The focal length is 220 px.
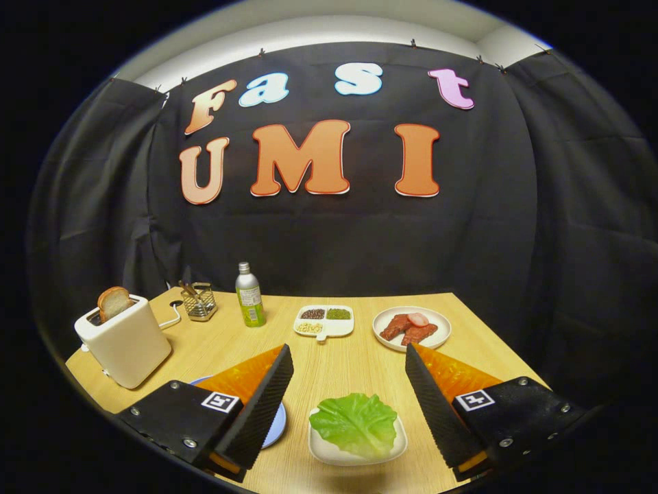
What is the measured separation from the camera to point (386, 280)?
30.76 inches

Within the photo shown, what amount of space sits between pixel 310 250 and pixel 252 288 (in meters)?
0.314

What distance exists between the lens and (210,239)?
899 mm

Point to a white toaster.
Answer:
(127, 341)

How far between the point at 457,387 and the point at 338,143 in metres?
0.782

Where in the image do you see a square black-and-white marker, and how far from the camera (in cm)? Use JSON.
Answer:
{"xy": [219, 401], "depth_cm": 6.2}

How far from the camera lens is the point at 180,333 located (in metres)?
0.483

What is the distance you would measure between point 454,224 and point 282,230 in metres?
0.617

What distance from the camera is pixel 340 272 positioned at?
0.803m

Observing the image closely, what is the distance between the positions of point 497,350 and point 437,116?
86.4 centimetres

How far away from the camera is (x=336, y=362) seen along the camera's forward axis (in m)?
0.407

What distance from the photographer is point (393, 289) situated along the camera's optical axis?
784 millimetres

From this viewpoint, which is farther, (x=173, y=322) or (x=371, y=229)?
(x=371, y=229)

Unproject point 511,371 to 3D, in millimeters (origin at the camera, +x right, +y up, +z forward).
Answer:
(364, -290, 268)

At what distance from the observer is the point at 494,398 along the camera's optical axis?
0.048m

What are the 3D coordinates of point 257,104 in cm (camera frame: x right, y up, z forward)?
(-30.9, 66.3, 70.3)

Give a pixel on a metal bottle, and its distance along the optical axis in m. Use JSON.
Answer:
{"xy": [250, 295], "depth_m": 0.531}

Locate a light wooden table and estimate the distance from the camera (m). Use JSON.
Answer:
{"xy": [345, 360], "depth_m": 0.411}

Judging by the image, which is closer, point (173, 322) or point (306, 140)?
point (173, 322)

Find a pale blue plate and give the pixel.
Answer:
[277,425]

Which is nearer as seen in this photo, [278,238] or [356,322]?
[356,322]

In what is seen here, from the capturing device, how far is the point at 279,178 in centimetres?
75.6

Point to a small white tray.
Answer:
(345, 457)
